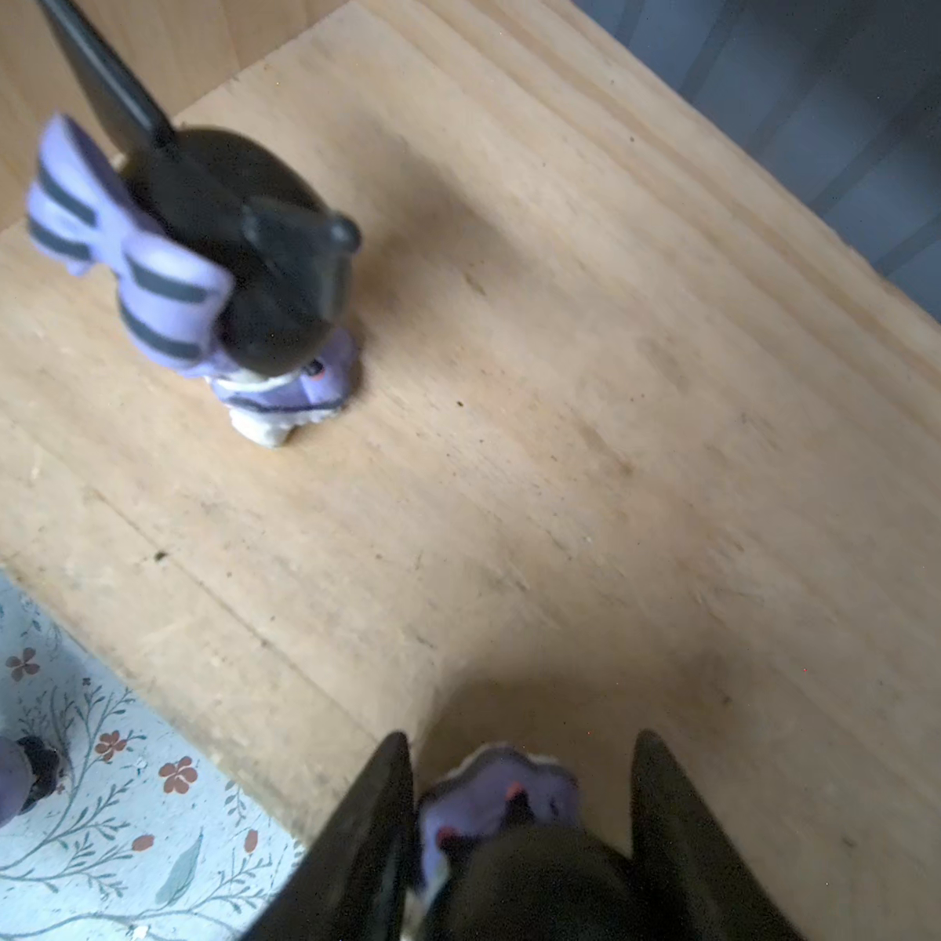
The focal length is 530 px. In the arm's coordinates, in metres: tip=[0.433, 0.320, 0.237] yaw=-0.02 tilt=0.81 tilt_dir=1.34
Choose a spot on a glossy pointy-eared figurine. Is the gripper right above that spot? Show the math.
Glossy pointy-eared figurine: pixel (223, 246)
Spot straight below the gripper: (517, 759)
Error right in the picture ≈ -0.049 m
Error up in the picture ≈ 0.066 m
Picture right, in the arm's axes = (cos(yaw), sin(yaw)) = (cos(-0.02), sin(-0.02)) = (1.000, -0.020)
Picture up, in the arm's axes = (-sin(yaw), cos(yaw)) = (0.020, 1.000)
Move = error right * picture right + error up * picture up = -0.049 * (1.000, -0.020) + 0.066 * (0.020, 1.000) = (-0.048, 0.067) m
Target = tip + move = (0.433, 0.320) + (-0.048, 0.067) = (0.385, 0.387) m
Length of the move = sqrt((-0.048)^2 + 0.067^2) = 0.082 m
Lined up (within 0.02 m)? 0.082 >= 0.02, so no
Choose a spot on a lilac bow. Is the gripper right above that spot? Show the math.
Lilac bow: pixel (88, 227)
Spot straight below the gripper: (517, 759)
Error right in the picture ≈ -0.064 m
Error up in the picture ≈ 0.065 m
Picture right, in the arm's axes = (cos(yaw), sin(yaw)) = (cos(-0.02), sin(-0.02)) = (1.000, -0.020)
Picture up, in the arm's axes = (-sin(yaw), cos(yaw)) = (0.020, 1.000)
Move = error right * picture right + error up * picture up = -0.064 * (1.000, -0.020) + 0.065 * (0.020, 1.000) = (-0.063, 0.066) m
Target = tip + move = (0.433, 0.320) + (-0.063, 0.066) = (0.370, 0.386) m
Length of the move = sqrt((-0.063)^2 + 0.066^2) = 0.091 m
Lined up (within 0.02 m)? 0.091 >= 0.02, so no
